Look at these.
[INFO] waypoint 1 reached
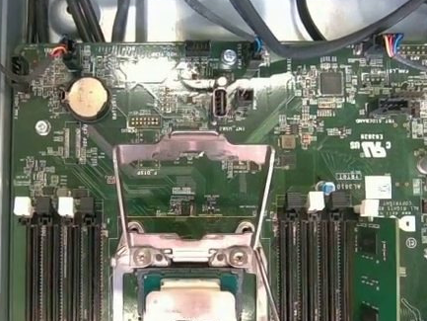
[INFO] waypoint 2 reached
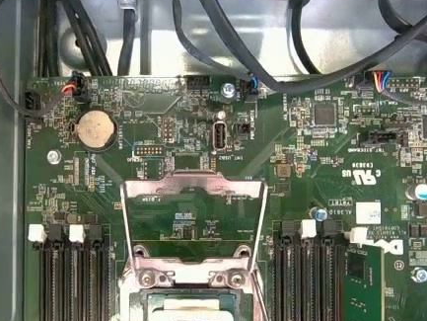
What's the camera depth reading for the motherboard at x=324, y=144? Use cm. 22cm
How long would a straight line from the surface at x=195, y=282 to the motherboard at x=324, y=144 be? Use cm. 10cm
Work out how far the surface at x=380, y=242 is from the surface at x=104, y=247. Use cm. 15cm
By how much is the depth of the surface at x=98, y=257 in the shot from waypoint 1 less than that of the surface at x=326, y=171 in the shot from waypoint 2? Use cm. 3cm
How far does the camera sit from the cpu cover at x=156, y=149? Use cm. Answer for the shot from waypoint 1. 19cm
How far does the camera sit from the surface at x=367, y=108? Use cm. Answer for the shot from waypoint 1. 21cm
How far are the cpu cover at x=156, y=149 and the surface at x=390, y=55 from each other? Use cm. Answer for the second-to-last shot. 12cm
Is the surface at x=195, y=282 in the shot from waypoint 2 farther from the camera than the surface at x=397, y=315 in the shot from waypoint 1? Yes
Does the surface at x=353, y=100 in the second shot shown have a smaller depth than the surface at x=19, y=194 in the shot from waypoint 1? No
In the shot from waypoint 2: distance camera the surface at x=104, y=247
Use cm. 20cm
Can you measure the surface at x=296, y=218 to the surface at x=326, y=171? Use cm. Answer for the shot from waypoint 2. 3cm
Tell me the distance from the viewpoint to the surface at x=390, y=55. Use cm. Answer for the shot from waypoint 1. 19cm
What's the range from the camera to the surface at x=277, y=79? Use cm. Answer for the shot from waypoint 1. 21cm
